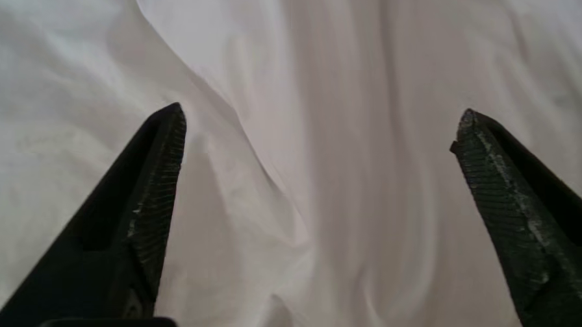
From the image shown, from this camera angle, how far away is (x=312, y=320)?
0.271 metres

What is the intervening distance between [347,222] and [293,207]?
1.43 inches

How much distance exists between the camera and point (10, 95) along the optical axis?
1.207ft

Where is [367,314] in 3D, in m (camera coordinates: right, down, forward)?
(0.049, 0.098, 0.277)

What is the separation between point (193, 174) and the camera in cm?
28.5

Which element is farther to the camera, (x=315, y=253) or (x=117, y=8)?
(x=117, y=8)

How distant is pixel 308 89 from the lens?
0.930 feet

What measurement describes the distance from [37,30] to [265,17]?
0.241 meters

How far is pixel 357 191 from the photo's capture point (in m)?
0.275

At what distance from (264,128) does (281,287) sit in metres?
0.103

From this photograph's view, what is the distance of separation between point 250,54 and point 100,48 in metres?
0.176

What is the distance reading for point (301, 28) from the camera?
0.946 ft

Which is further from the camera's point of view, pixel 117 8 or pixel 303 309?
pixel 117 8

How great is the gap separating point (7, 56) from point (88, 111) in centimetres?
9.9

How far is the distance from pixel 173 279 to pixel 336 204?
0.120 m

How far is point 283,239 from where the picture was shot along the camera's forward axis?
0.270 meters

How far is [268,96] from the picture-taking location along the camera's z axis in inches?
11.16

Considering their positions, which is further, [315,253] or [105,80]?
[105,80]

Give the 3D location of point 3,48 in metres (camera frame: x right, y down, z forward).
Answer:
(-0.266, -0.107, 0.380)

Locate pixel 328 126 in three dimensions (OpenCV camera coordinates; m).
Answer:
(0.025, -0.025, 0.280)

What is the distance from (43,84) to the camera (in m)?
0.371
